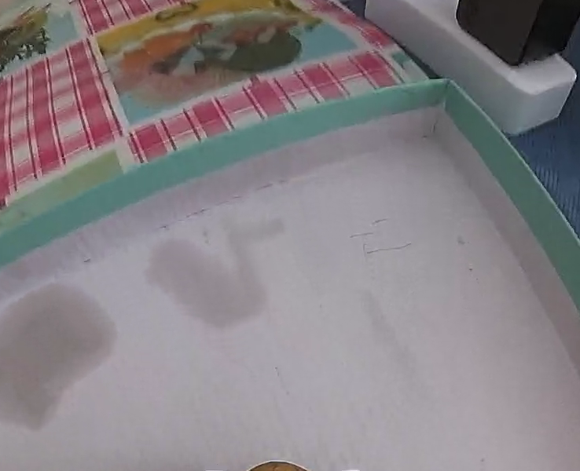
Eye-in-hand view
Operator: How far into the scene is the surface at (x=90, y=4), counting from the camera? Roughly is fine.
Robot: 30cm.
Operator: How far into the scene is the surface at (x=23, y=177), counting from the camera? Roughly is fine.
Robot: 20cm.
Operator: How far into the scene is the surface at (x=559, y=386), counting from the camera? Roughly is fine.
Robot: 14cm.
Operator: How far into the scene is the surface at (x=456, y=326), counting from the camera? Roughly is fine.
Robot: 15cm.
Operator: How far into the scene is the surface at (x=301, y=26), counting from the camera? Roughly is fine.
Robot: 25cm.
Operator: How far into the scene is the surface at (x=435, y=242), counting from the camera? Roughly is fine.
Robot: 17cm.
